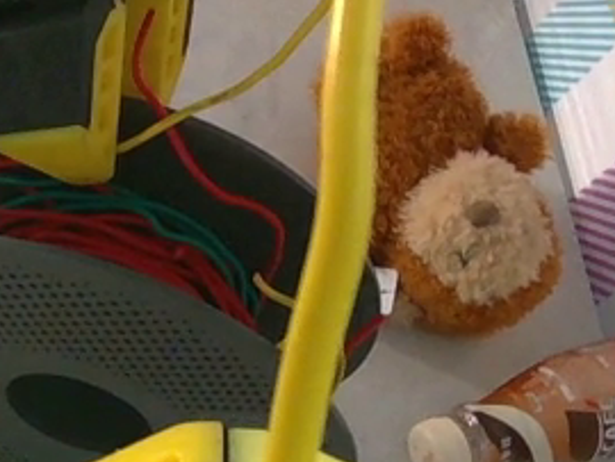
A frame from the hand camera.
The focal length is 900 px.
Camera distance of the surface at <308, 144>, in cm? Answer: 58.4
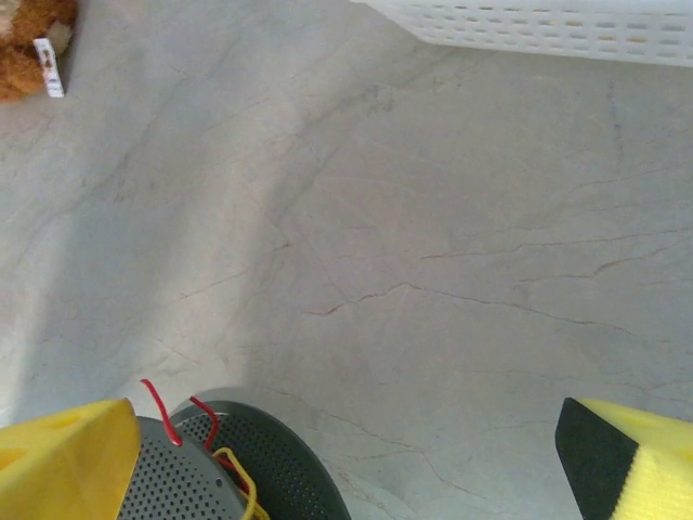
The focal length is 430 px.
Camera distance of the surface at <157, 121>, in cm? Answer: 35.9
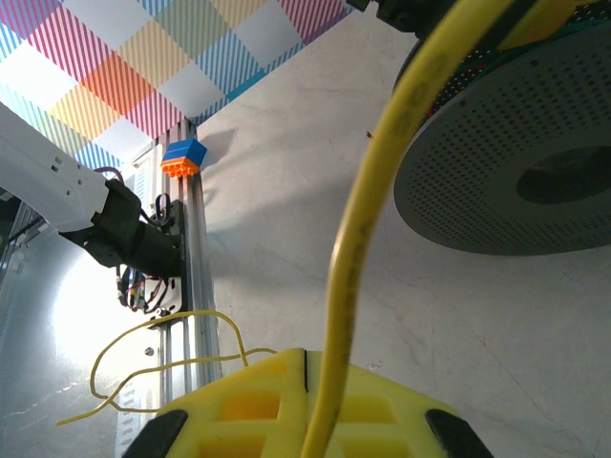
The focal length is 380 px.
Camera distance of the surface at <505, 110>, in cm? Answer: 17.5
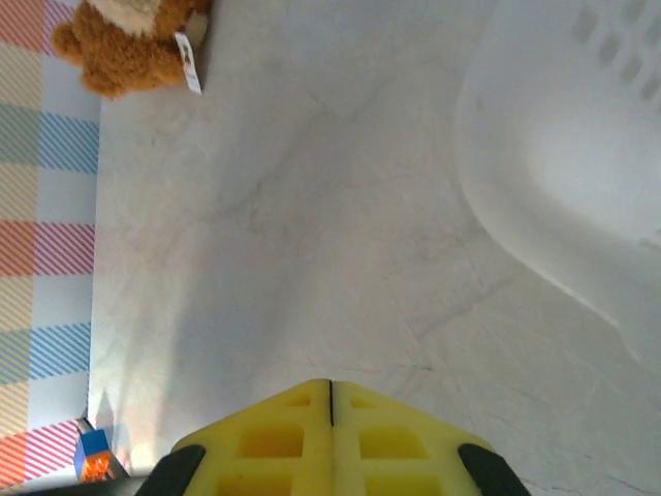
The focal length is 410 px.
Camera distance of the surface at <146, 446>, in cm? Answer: 50.3
